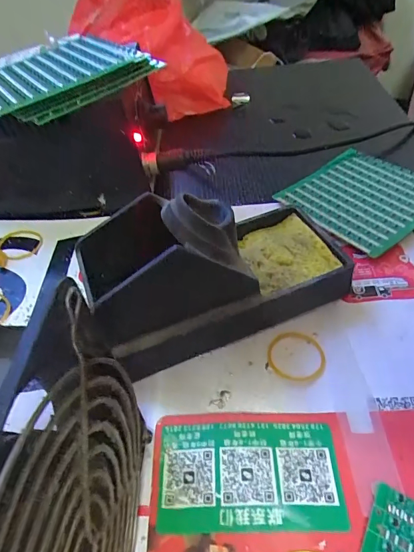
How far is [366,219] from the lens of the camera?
280mm

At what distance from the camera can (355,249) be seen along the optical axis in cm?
26.4

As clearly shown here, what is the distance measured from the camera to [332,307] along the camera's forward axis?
24.0 cm

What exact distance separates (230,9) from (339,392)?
1.370 metres

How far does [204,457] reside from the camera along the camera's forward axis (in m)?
0.179

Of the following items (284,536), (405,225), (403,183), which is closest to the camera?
(284,536)

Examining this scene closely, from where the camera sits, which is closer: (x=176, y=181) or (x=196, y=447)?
(x=196, y=447)

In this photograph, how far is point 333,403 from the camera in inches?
7.69

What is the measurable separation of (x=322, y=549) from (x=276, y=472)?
0.105 ft

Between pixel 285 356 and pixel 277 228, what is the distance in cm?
9.3

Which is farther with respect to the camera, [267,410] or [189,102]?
[189,102]

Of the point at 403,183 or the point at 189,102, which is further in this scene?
the point at 189,102

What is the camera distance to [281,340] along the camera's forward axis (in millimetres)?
225

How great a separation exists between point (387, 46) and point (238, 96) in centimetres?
112.2

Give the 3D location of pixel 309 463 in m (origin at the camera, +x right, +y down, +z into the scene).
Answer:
(0.047, 0.086, 0.176)

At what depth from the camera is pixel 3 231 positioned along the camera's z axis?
306 millimetres

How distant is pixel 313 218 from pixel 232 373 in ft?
0.445

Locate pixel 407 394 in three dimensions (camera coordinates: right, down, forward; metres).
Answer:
(0.103, 0.061, 0.198)

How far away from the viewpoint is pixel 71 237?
0.304 meters

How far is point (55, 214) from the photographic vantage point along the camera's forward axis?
318 mm

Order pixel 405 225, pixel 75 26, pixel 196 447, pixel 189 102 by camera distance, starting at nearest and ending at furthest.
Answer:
pixel 196 447, pixel 405 225, pixel 189 102, pixel 75 26

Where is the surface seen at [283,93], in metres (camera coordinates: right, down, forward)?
(0.118, -0.280, 0.589)

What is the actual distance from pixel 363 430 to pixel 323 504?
0.131 ft
